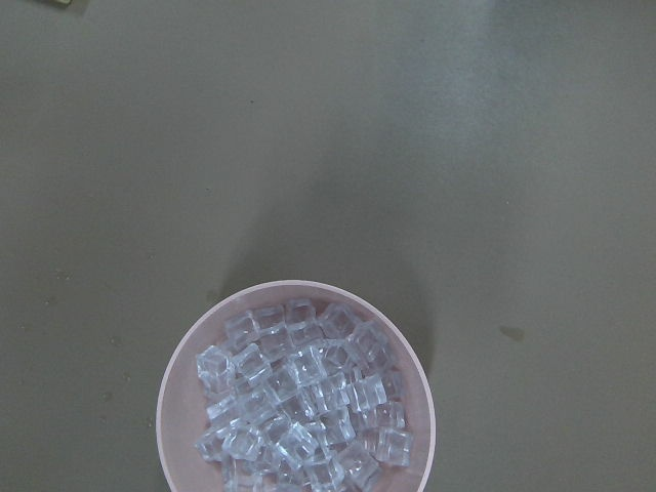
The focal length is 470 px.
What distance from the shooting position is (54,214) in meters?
0.475

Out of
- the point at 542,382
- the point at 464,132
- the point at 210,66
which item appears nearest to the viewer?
the point at 542,382

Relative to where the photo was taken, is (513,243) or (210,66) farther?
(210,66)

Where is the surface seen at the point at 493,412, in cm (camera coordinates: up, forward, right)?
(-14.6, 41.1, 14.3)

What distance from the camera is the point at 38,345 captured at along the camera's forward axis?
46.1cm

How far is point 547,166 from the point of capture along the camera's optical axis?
0.431 metres

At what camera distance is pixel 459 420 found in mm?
413

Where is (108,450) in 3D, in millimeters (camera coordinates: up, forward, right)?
(-193, 443, -207)

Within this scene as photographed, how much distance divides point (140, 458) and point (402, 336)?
283 mm

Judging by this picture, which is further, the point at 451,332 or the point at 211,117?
the point at 211,117

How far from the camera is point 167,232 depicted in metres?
0.461

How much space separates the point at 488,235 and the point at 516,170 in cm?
6.5

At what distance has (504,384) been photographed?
0.413 meters

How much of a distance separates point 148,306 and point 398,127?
0.963 ft

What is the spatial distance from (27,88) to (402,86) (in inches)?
15.28

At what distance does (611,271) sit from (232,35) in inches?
16.58

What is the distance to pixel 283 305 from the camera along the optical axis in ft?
1.268

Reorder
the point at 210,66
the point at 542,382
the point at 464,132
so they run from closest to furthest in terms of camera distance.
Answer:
the point at 542,382, the point at 464,132, the point at 210,66

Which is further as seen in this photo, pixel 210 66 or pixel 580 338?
pixel 210 66

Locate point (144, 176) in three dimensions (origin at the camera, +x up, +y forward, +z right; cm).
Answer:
(6.7, 46.9, -18.3)

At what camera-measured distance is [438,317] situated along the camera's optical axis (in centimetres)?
42.5

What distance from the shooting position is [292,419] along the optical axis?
14.39 inches

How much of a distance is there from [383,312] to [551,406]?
0.537 feet
